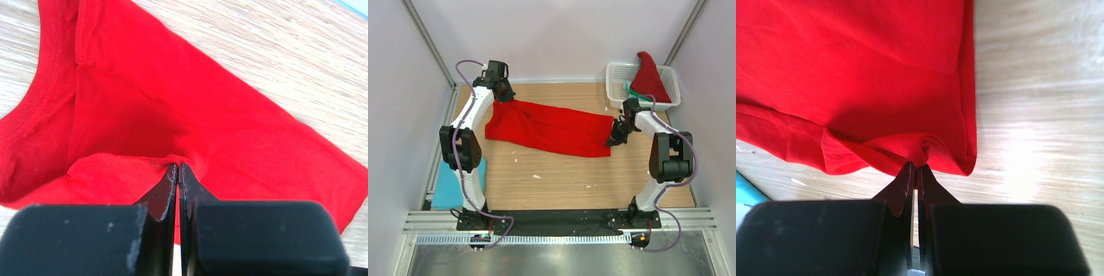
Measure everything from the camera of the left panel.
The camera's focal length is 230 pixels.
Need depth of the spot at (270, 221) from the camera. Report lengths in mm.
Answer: Estimated at 33mm.
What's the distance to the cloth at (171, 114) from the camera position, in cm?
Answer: Depth: 30.0cm.
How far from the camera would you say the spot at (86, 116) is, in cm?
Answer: Its depth is about 26.7cm.
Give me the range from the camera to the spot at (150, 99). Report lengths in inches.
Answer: Somewhere near 11.3in.
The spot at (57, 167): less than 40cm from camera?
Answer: yes
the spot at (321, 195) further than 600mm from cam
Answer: no
